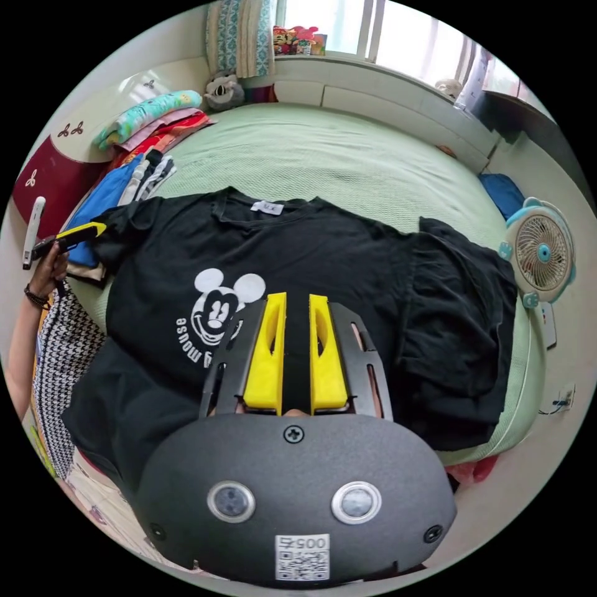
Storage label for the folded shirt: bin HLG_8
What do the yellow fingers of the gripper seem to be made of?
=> Plastic
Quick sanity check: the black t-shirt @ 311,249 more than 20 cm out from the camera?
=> yes
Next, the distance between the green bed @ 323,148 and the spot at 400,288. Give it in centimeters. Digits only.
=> 46.9
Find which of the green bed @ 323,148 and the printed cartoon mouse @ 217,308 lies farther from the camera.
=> green bed
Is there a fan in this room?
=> Yes, there is.
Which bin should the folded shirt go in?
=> The folded shirt should go in bin HLG_8.
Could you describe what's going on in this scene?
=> A black shirt with a white cartoon print is spread out on a bed with a pale green cover, with a gripper in front of it. Folded clothes are stacked to the left and a fan stands to the right. A person's hand is holding another black and yellow device at the left edge.
